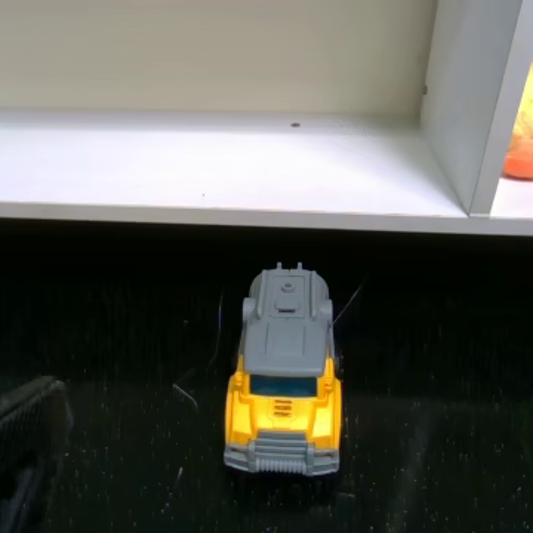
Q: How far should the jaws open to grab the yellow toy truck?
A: 2.0 inches
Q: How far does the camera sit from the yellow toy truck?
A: 9.1 inches
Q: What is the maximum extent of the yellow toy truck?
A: 4.3 inches
